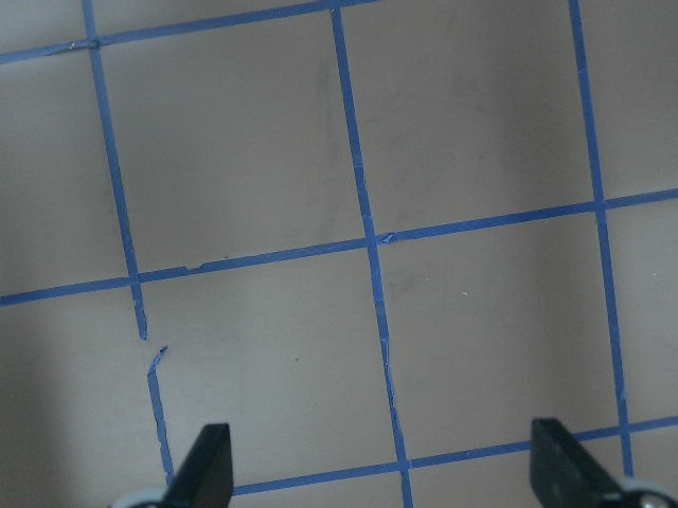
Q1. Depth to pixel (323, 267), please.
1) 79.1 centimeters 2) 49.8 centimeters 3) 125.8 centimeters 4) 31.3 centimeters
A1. 2

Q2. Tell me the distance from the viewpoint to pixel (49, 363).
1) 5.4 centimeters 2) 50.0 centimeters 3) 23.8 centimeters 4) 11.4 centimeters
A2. 2

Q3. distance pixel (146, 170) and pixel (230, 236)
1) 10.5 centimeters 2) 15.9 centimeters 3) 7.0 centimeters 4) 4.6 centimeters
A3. 1

